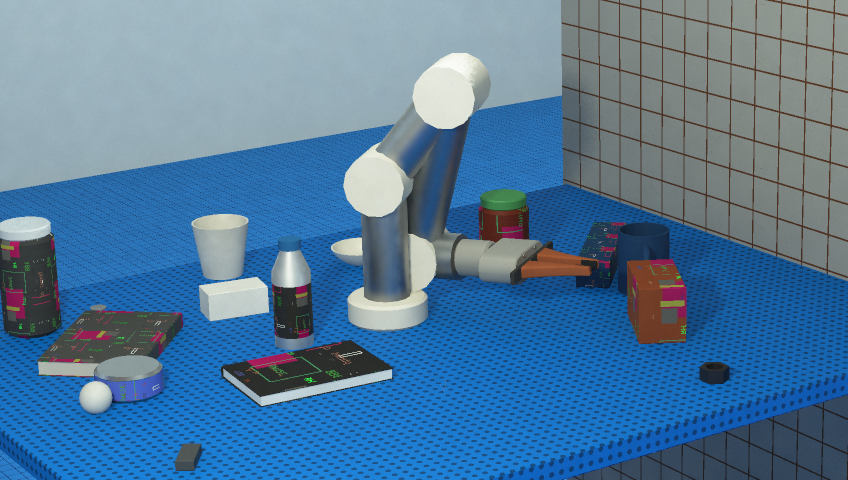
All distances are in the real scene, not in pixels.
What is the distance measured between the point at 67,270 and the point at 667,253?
268.3 cm

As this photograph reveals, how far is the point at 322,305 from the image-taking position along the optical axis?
289.6cm

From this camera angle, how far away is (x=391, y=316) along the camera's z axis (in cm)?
277.4

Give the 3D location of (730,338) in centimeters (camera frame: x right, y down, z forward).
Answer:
(40.0, 12.9, 271.7)

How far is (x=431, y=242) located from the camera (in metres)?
2.811

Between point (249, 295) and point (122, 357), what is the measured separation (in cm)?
28.7

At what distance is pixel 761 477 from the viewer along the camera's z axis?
3.171m

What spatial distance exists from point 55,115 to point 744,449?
3.318 meters

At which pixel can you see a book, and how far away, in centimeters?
(108, 340), 272.2 centimeters

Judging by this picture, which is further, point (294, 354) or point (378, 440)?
point (294, 354)

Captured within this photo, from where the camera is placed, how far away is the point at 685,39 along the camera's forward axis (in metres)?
3.132

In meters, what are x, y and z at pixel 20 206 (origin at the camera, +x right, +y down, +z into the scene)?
(-1.135, -0.094, 5.852)

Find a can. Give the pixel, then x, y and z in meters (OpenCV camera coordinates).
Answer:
(131, 378), at (-0.358, 0.170, 2.548)

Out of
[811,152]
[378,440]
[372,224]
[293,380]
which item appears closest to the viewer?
[378,440]

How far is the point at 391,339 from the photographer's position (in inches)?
108.39

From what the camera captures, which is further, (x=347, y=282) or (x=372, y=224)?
(x=347, y=282)

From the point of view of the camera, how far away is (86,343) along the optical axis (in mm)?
2714

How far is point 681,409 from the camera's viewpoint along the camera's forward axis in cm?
248.4

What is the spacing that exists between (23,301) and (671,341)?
0.862 m
